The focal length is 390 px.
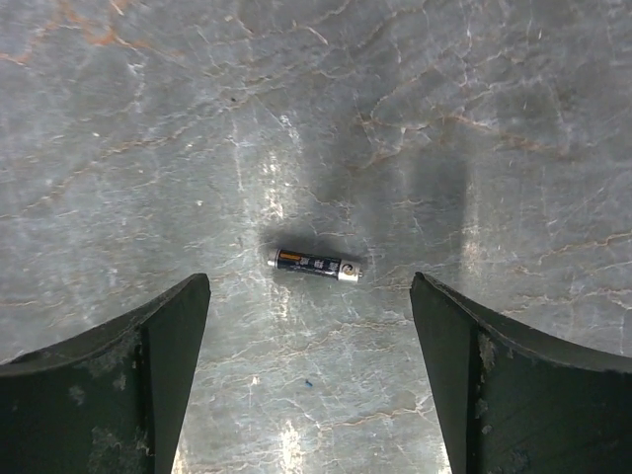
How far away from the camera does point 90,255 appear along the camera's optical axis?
0.674ft

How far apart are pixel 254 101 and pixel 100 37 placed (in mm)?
81

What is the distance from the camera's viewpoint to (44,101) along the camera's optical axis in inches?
7.53

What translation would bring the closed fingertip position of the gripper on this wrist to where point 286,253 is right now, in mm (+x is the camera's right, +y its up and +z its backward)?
(-11, 11, -32)

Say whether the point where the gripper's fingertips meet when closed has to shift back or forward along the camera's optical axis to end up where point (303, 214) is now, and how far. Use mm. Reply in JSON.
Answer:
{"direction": "forward", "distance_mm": 29}

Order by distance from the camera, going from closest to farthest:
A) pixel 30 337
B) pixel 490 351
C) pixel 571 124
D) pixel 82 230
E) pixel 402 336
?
pixel 490 351, pixel 571 124, pixel 402 336, pixel 82 230, pixel 30 337

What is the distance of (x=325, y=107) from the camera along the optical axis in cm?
16.7

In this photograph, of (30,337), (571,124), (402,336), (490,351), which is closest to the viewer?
(490,351)

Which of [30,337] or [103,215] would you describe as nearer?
[103,215]

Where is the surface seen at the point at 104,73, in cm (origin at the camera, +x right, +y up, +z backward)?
(-10.0, 7.8, -18.2)

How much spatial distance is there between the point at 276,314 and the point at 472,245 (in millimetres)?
98

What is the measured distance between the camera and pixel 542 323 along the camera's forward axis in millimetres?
168

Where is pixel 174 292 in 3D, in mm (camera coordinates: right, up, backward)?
(-45, -18, -125)

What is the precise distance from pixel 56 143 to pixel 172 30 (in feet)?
0.278

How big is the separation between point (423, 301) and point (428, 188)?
5.4 cm

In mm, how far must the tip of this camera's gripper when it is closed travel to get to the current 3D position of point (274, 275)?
42

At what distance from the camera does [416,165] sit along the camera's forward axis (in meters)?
0.164

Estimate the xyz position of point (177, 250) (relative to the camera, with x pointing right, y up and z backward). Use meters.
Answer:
(-0.069, -0.006, -0.195)

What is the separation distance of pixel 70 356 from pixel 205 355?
13.4cm

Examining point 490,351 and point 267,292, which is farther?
point 267,292

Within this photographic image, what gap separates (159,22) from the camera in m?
0.172

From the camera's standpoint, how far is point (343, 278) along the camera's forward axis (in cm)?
17.6

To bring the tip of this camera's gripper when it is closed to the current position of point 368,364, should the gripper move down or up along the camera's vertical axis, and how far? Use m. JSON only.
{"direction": "down", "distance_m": 0.044}

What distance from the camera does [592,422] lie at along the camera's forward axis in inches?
2.22

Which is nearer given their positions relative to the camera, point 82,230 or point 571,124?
point 571,124

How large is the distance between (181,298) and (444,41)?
13.9 cm

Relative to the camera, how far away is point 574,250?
0.523ft
